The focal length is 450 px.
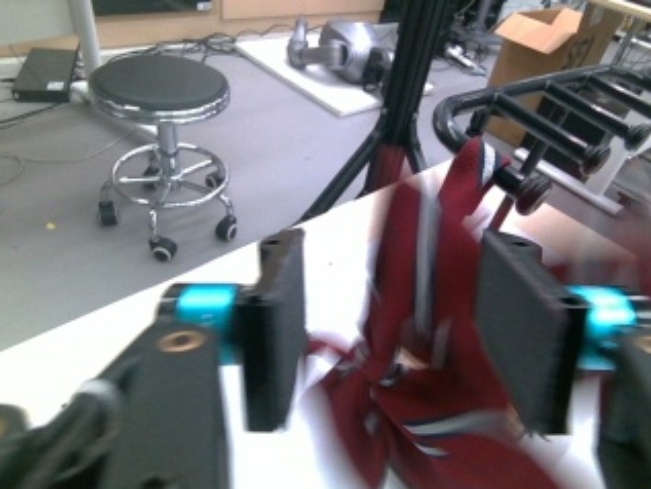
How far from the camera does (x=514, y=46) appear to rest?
187.6 centimetres

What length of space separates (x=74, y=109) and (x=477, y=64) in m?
2.417

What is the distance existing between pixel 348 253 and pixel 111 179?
107.2 centimetres

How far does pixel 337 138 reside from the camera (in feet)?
6.092

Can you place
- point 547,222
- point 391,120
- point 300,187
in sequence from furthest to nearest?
point 300,187, point 391,120, point 547,222

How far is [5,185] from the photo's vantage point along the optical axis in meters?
1.349

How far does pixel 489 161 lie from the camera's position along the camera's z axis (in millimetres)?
148

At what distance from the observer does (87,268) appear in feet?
3.784

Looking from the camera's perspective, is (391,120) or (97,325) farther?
(391,120)

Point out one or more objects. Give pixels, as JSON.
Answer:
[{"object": "peg", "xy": [530, 190]}, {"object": "tie", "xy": [417, 307]}]

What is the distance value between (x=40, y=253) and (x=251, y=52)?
1665 millimetres

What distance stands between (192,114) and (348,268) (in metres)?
0.802

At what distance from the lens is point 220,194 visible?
50.51 inches

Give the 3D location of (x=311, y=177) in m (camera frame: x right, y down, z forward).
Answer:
(-0.049, -0.241, 1.616)

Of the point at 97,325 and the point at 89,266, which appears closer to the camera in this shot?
the point at 97,325

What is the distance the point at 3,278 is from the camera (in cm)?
109.9

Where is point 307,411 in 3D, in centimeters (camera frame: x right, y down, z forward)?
(-1.1, 9.9, 26.6)

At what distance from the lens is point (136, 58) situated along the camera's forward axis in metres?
1.152
